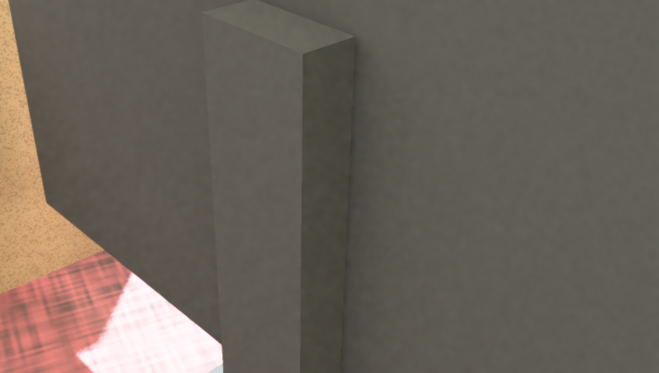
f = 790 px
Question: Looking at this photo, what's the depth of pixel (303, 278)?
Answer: 309mm

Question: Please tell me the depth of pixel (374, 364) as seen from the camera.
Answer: 338mm

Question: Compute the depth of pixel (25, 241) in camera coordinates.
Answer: 583mm

